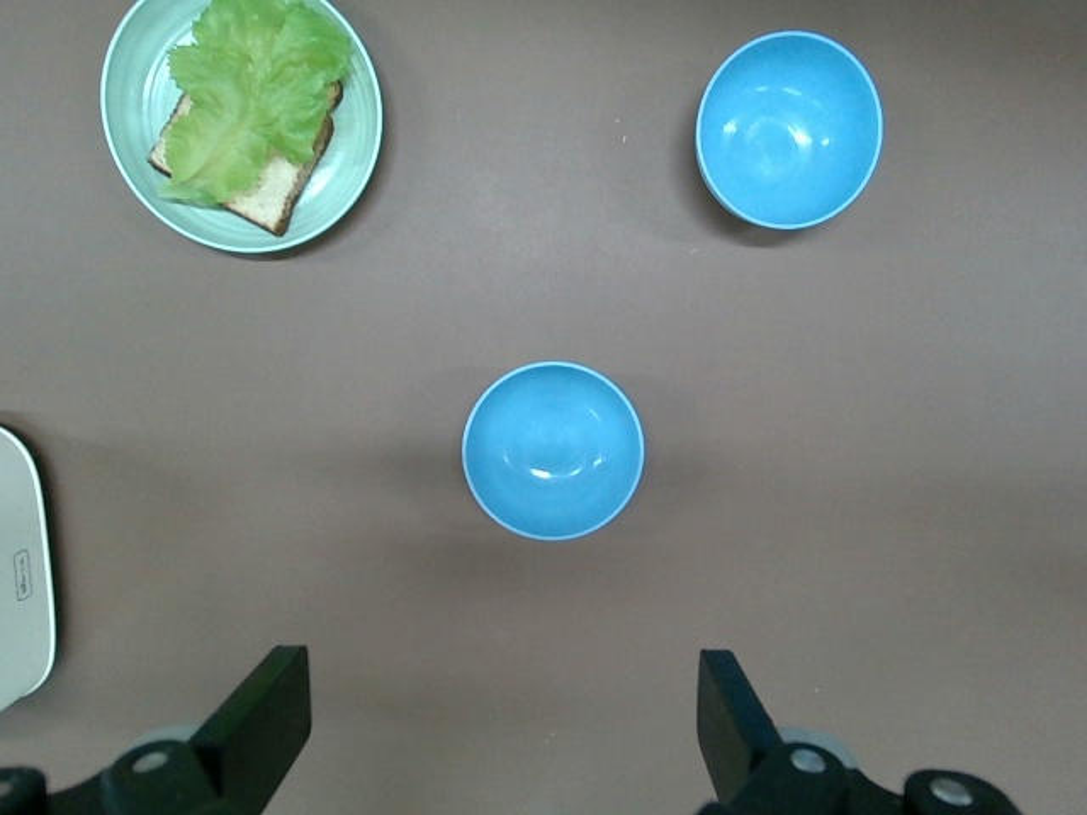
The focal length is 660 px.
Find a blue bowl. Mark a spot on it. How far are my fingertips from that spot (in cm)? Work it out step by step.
Where the fingertips would meet: pixel (507, 663), depth ≈ 16.4 cm
Blue bowl: pixel (790, 114), depth ≈ 49.8 cm
Forward = object depth − fingertip depth = 49.8 − 16.4 = 33.4 cm
Right of the fingertips ≈ 19.4 cm
Down from the fingertips ≈ -29.1 cm
Distance = √(forward² + right² + down²) = √(33.4² + 19.4² + (-29.1)²) = 48.4 cm
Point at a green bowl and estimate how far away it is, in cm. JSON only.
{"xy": [141, 94], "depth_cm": 48.1}
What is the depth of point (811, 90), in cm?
48.9
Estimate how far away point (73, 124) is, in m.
0.49
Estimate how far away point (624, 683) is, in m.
0.57
